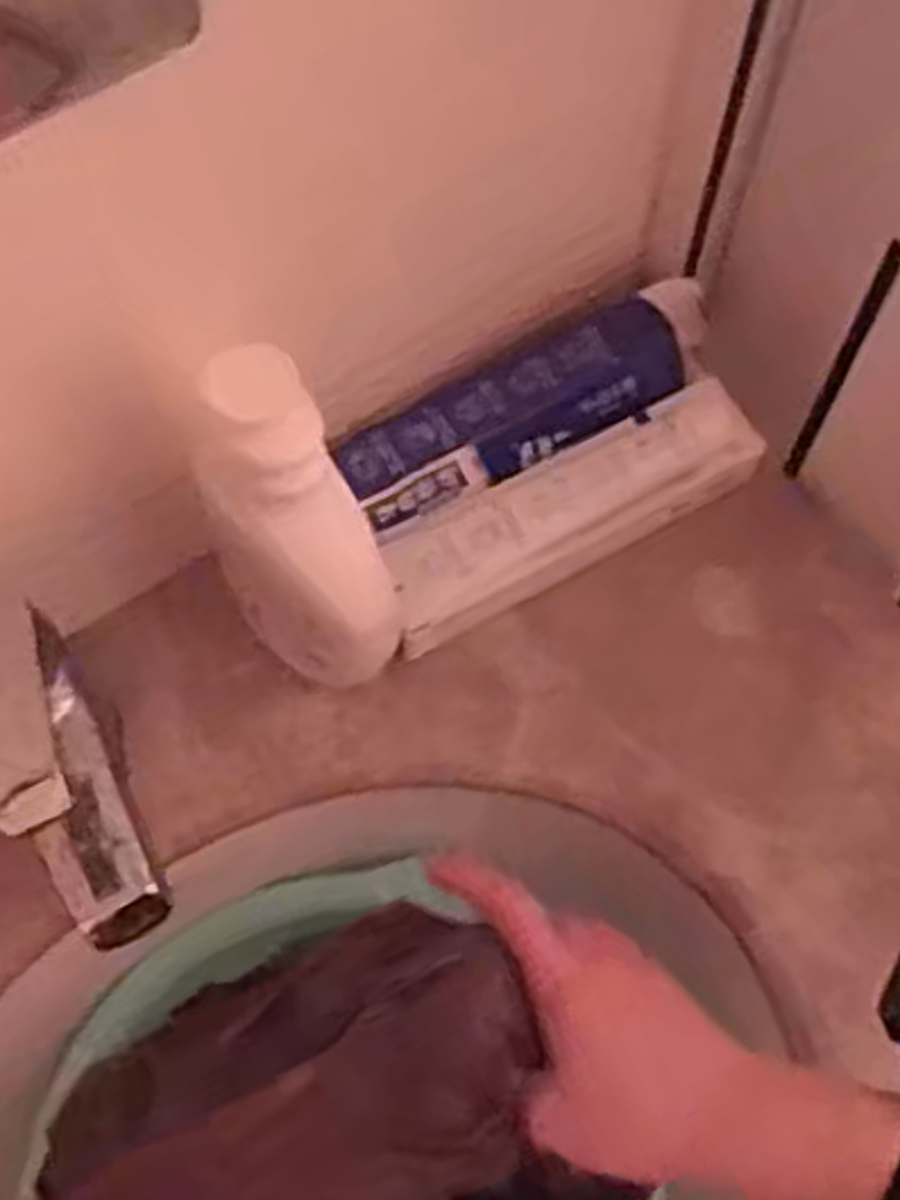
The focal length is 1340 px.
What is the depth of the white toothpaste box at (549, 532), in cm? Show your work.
Opposite edges: (398, 597), (745, 416)
Physical size ≈ 18.5 cm
Size in the image = √((745 - 398)² + (597 - 416)²) = 391 px
Depth = focal length · physical size / size in the image = 1340 · 18.5 / 391 = 63.4 cm
